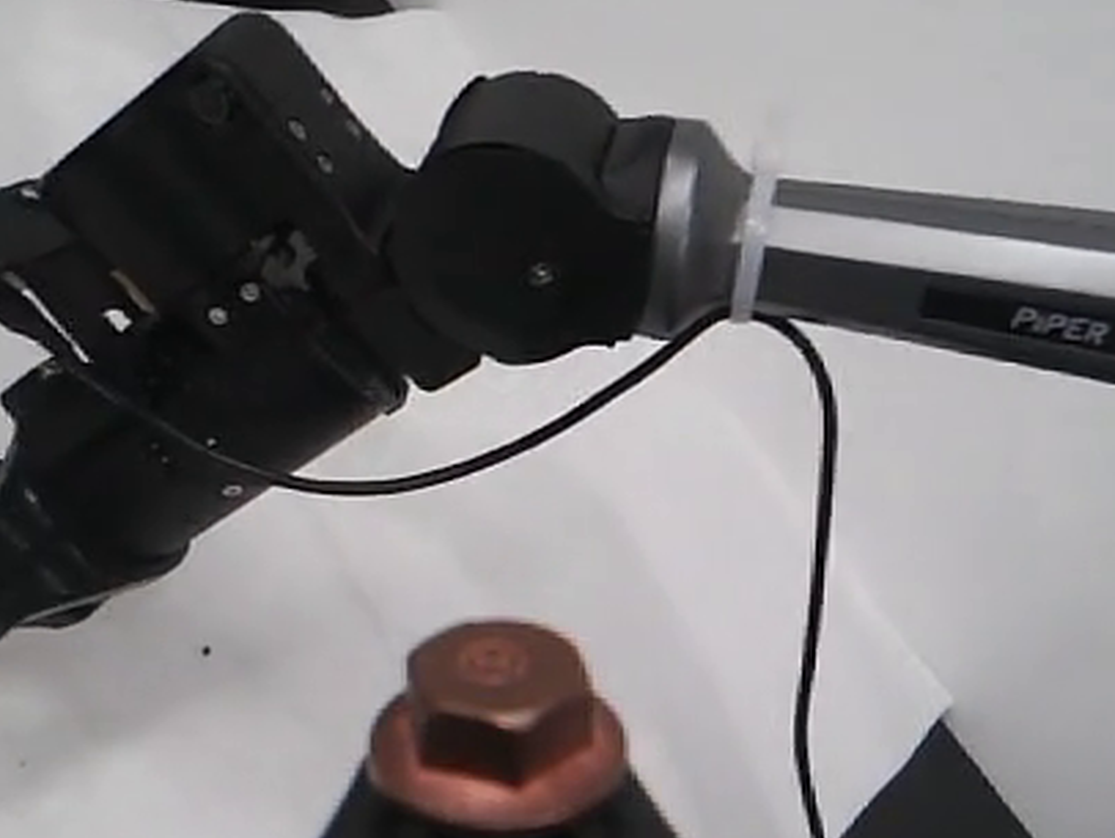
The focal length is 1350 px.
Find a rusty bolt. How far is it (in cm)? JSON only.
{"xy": [503, 743], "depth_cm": 9.6}
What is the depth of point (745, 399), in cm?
90.1
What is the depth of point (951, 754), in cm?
83.1
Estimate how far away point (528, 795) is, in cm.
9.7
